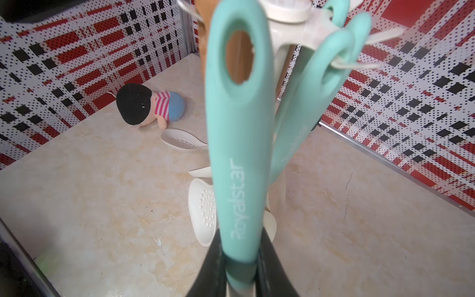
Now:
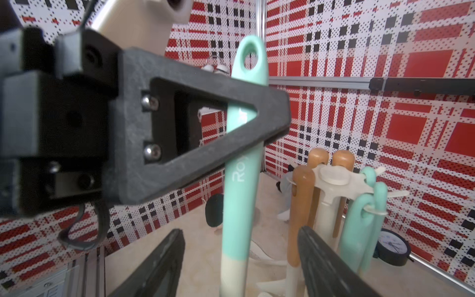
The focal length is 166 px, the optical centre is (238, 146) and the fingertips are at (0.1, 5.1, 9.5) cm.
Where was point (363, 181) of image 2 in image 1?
[328, 21]
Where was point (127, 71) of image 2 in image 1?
out of view
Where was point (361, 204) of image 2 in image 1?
[329, 54]
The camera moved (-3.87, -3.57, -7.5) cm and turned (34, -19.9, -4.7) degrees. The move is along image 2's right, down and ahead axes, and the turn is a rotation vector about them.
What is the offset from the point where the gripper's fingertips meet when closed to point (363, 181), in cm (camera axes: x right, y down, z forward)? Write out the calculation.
Match in image 1: (328, 21)
Lens distortion: small, but non-square pixels can throw off triangulation
Depth ~ 15.6 cm
Right of the camera ~ 11.7 cm
Down from the camera ~ 3.1 cm
Offset = (right, down, depth) - fingertips = (11.7, 3.1, 15.6) - (0.1, 5.1, 9.5) = (11.6, -2.0, 6.1) cm
Between the fingers? no
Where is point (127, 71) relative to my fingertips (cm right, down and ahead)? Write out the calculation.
Match in image 1: out of view, so can't triangulate
Depth ~ 7.6 cm
Right of the camera ~ -5.1 cm
Down from the camera ~ -3.2 cm
Offset = (right, down, depth) - fingertips = (-5.1, -3.2, 7.6) - (0.1, 5.1, 9.5) = (-5.2, -8.3, -1.9) cm
Between the fingers? no
